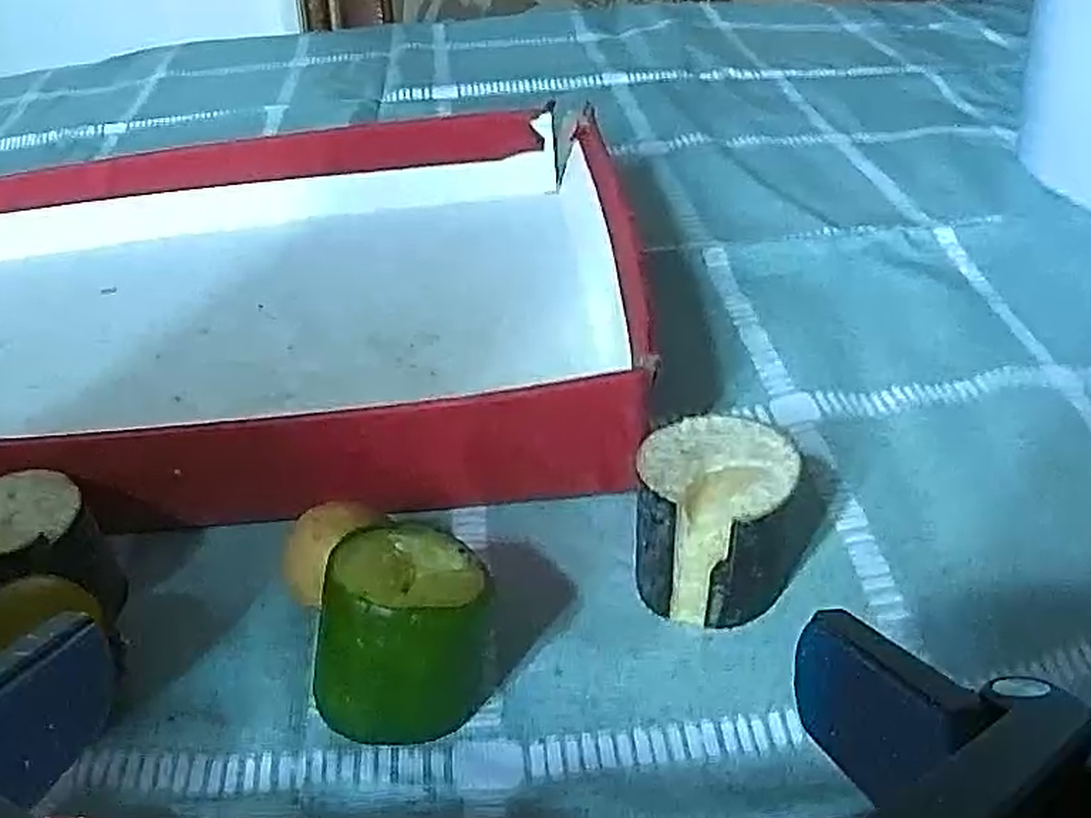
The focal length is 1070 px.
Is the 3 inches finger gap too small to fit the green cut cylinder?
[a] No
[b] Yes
a

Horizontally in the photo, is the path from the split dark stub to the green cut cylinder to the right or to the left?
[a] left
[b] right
a

